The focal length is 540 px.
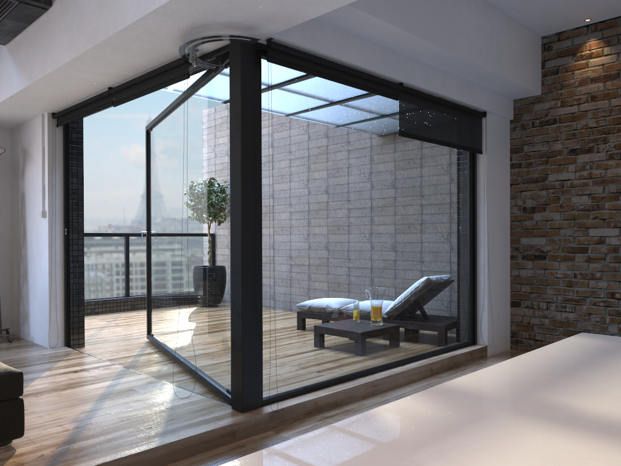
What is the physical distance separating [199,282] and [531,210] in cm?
308

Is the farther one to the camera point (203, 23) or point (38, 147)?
point (38, 147)

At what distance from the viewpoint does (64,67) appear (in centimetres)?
345

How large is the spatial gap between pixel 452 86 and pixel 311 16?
1.94 meters

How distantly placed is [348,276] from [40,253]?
292cm

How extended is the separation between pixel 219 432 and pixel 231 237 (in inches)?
40.4

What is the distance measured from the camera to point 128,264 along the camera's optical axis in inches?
291

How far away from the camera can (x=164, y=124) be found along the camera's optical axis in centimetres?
460

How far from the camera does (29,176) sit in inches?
197

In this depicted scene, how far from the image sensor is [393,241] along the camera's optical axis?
3.97m

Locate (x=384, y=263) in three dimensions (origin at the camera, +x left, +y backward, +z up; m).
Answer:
(-0.54, -3.90, -0.16)

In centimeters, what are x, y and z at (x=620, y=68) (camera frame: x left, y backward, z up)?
(-253, -438, 140)

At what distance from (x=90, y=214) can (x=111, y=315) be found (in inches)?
1428

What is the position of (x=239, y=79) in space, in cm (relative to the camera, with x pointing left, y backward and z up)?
(39, -293, 88)

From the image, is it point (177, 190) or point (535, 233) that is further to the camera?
point (535, 233)

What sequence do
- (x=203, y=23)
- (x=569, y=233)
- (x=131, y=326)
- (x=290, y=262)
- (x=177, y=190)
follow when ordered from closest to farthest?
(x=203, y=23) < (x=290, y=262) < (x=177, y=190) < (x=569, y=233) < (x=131, y=326)

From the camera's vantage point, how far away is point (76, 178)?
485cm

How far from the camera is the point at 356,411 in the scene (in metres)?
3.26

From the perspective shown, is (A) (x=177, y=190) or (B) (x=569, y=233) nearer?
(A) (x=177, y=190)

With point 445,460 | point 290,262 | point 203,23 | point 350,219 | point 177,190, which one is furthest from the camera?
point 177,190

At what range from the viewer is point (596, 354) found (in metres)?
1.13

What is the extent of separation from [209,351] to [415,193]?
6.38 feet

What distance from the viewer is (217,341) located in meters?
3.37
